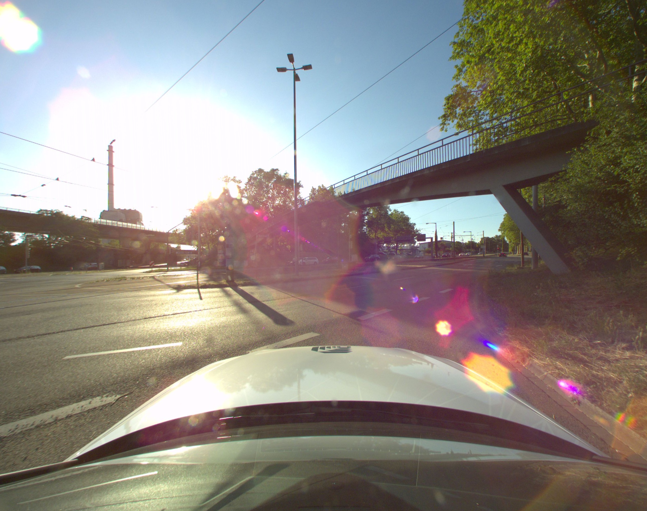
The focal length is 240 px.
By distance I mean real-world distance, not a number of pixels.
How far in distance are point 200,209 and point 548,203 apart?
189 ft

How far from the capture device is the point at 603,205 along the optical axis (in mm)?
5577

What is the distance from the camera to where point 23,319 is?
587 cm

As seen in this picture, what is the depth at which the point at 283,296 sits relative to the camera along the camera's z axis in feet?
30.5

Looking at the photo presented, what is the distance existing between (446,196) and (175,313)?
14.7m

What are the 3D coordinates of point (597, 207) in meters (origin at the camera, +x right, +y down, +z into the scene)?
(6.52, -1.10, 5.85)

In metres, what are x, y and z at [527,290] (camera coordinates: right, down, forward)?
(5.72, 1.03, 6.95)

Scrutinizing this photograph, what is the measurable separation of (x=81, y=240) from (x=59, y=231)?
7946mm

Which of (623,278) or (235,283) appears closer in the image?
(623,278)

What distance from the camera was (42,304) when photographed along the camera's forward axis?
312 inches

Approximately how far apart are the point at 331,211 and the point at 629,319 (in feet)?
71.2

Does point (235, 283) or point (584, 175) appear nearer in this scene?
point (584, 175)

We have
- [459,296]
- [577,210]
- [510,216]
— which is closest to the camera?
[577,210]

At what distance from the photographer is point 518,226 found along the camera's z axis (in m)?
10.4

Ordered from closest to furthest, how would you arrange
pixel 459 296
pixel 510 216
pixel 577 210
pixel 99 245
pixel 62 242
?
pixel 577 210
pixel 459 296
pixel 510 216
pixel 62 242
pixel 99 245

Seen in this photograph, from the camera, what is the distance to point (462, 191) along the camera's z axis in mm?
12652

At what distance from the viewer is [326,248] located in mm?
69880

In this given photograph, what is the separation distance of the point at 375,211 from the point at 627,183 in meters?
75.1

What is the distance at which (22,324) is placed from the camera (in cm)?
550

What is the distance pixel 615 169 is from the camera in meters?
4.88

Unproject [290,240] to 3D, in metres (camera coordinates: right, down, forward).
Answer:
(-12.09, -4.23, 77.40)

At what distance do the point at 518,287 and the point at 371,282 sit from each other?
7.05 m

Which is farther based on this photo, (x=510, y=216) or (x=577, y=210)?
(x=510, y=216)
